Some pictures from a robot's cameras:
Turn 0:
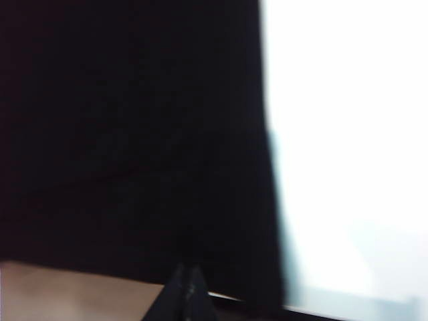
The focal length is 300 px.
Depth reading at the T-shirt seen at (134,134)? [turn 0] approximately 0.240 m
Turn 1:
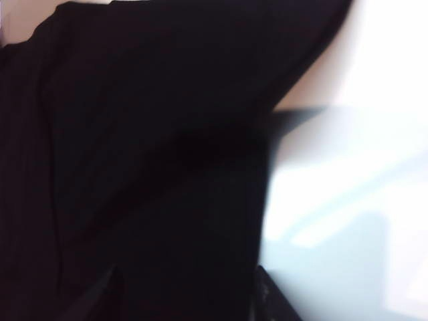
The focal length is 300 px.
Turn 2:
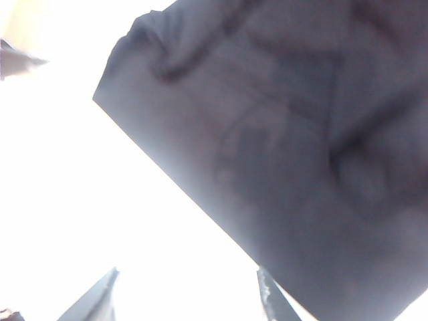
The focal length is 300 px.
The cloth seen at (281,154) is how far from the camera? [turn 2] approximately 0.294 m
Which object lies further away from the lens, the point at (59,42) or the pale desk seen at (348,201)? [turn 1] the point at (59,42)
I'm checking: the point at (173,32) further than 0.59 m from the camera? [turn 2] nope
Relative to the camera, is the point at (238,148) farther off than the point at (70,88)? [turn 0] nope
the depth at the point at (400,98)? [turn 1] approximately 0.091 m
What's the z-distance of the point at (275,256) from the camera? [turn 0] approximately 0.184 m
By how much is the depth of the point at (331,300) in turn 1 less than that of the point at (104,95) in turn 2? 0.392 m
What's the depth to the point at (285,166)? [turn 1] approximately 0.109 m
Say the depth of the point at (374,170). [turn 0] approximately 0.163 m
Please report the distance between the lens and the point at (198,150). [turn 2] approximately 0.360 m
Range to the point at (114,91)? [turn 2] approximately 0.470 m
